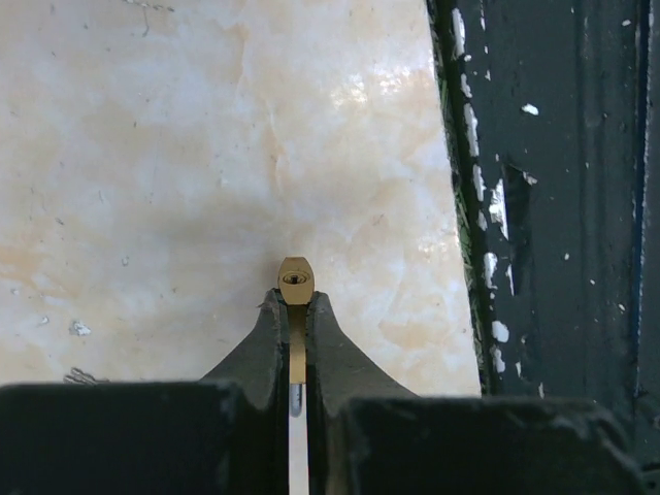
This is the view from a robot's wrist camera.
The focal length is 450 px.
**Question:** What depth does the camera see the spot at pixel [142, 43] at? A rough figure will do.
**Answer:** About 15 cm

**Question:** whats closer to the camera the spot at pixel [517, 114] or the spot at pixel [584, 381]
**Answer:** The spot at pixel [517, 114]

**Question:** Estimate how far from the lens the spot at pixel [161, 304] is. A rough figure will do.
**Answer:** About 18 cm

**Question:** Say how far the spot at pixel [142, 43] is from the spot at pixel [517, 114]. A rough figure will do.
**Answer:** About 13 cm

